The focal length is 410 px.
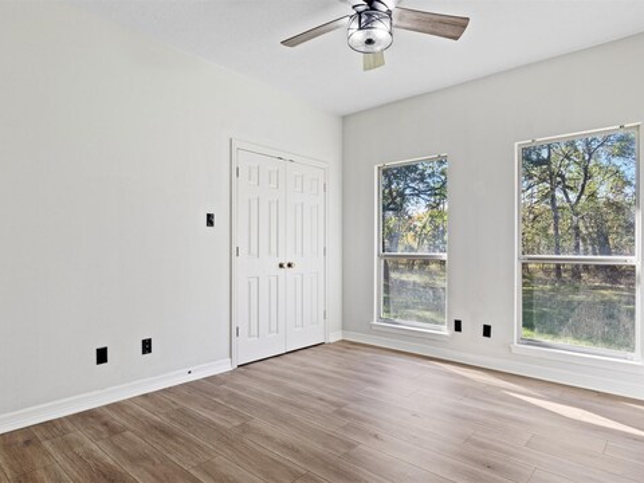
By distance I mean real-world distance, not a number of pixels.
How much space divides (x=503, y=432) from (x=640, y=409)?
1141 mm

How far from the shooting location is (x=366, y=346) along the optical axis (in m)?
4.53

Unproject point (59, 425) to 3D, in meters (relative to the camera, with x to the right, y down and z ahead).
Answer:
(-1.61, 1.13, 2.59)

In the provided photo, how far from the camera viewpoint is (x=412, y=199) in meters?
4.38

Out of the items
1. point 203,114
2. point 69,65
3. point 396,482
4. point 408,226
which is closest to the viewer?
point 396,482

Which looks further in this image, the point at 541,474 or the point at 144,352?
the point at 144,352

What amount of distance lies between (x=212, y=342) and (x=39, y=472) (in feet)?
5.36

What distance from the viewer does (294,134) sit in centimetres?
437

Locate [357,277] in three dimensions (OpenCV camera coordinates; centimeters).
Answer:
(42, 41, 478)

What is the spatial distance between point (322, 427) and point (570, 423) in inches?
61.1

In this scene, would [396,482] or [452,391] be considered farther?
[452,391]

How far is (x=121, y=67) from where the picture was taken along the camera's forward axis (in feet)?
10.0

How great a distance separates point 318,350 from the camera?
4370mm

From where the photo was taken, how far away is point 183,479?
1.99m

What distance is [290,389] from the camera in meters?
3.20

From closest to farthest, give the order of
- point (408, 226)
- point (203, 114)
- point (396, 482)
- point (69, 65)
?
1. point (396, 482)
2. point (69, 65)
3. point (203, 114)
4. point (408, 226)

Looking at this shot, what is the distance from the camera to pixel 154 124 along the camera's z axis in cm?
324

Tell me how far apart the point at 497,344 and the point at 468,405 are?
1.04 metres

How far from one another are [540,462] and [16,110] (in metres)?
3.59

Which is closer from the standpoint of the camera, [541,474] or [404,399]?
[541,474]

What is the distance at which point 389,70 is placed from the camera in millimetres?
3645

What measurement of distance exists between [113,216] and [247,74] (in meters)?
1.79

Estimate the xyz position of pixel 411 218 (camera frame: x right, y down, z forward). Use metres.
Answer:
(0.96, -0.25, 4.39)
